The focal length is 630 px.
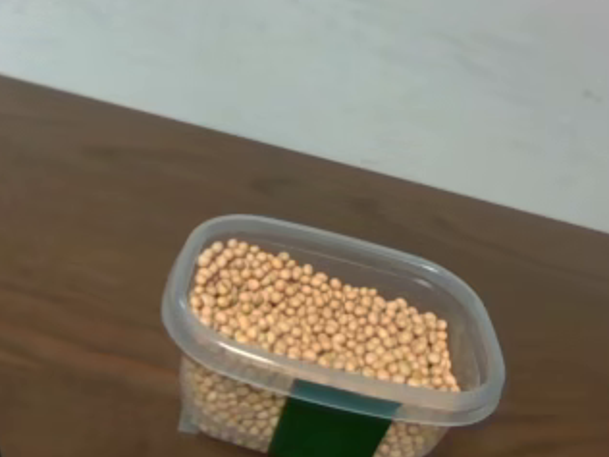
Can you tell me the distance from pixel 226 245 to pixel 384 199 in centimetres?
29.1

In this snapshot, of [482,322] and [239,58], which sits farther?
[239,58]

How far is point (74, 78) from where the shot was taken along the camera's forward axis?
0.590m

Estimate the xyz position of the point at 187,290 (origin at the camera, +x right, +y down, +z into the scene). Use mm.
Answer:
(-53, 28, 282)

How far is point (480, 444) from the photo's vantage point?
1.107 ft

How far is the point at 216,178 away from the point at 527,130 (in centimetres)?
31.1

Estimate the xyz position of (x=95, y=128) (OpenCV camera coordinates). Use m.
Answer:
(-0.185, -0.089, 0.551)

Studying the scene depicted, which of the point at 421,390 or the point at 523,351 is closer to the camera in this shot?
the point at 421,390

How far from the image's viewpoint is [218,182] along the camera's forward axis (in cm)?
52.5

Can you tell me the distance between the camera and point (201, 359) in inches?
9.91

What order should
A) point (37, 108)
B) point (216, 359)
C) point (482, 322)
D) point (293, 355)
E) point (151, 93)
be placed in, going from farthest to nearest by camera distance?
point (151, 93) > point (37, 108) > point (482, 322) > point (293, 355) > point (216, 359)

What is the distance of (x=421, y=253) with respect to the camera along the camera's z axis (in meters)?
0.519

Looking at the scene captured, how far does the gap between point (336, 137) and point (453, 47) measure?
138 millimetres

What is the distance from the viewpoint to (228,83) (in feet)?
1.949

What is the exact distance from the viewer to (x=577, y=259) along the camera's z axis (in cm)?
59.2

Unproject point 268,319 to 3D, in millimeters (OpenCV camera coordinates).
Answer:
(-17, 43, 296)

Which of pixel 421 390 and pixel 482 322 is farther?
pixel 482 322

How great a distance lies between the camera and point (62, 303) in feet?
1.147

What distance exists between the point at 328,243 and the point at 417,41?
306mm

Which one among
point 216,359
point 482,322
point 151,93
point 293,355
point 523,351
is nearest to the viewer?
point 216,359

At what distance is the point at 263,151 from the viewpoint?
59.8 centimetres

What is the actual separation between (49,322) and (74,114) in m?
0.285

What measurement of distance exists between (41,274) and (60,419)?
4.37 inches
